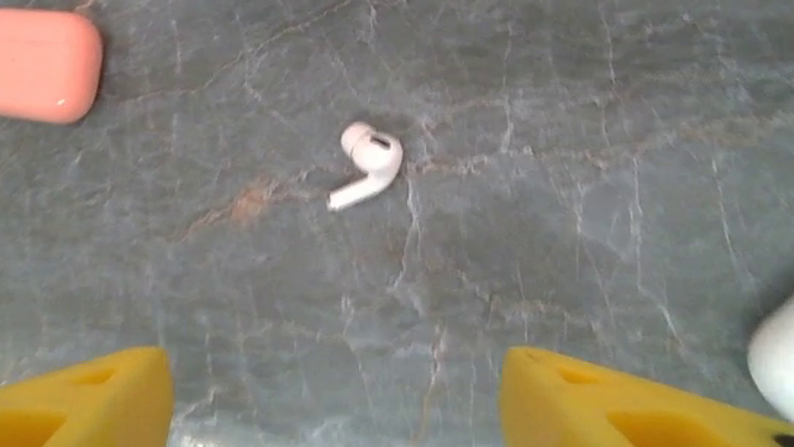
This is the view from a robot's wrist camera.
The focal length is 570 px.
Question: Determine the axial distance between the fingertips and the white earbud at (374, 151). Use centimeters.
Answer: Estimated 10.1 cm.

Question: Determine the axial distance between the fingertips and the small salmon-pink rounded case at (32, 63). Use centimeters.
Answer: Estimated 14.9 cm.

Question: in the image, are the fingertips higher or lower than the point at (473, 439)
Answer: In the image, the fingertips appear higher than the point at (473, 439).

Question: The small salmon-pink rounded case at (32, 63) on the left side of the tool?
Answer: Yes

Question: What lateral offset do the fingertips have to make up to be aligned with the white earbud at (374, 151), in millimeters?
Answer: Just about 13 mm to the right.

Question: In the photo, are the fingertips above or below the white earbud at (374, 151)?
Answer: In the photo, the fingertips are below the white earbud at (374, 151).

